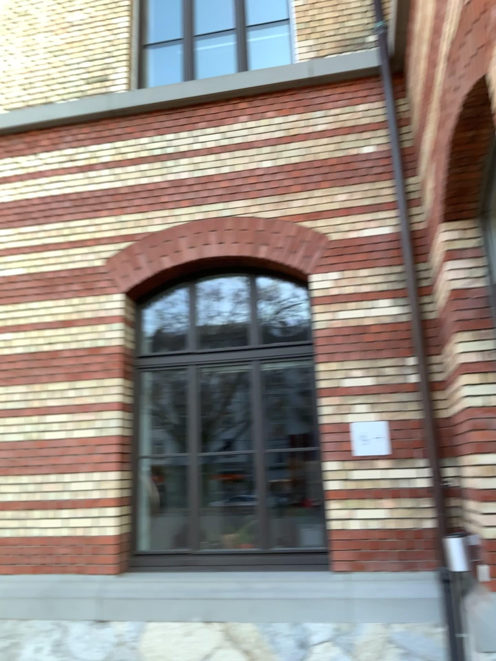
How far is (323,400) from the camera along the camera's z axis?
4438 mm

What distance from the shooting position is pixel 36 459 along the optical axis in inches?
182

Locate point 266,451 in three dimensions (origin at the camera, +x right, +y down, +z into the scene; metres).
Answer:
(0.16, 1.09, 4.68)

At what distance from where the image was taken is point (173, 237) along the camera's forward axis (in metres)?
4.99

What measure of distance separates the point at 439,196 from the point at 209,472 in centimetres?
284

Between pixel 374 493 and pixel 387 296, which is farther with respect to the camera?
pixel 387 296

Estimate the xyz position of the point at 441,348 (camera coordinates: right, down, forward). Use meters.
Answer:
(1.34, 0.17, 3.79)

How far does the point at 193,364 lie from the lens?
194 inches

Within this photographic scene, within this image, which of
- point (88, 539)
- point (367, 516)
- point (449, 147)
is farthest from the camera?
point (88, 539)

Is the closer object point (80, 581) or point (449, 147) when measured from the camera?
point (449, 147)

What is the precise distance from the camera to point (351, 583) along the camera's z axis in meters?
3.94

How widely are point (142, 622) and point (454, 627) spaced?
2.22 meters

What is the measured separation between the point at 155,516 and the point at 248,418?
1119 mm

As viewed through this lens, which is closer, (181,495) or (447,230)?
(447,230)

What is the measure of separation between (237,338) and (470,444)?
224 centimetres

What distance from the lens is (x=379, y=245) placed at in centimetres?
461

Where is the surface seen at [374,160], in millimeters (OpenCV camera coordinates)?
(1103, -1412, 4770)

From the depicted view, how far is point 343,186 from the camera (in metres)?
4.81

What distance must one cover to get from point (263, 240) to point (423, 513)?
2532mm

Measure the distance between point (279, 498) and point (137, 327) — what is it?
1912 millimetres

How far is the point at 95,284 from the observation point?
4988mm

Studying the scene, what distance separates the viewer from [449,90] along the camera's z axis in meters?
2.97

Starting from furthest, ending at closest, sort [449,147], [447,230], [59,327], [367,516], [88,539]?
1. [59,327]
2. [88,539]
3. [367,516]
4. [447,230]
5. [449,147]
